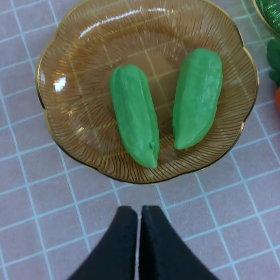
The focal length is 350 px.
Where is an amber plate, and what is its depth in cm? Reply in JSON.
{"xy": [55, 116], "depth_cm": 40.3}
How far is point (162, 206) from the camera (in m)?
0.396
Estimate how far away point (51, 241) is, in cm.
39.3
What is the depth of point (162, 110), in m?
0.422
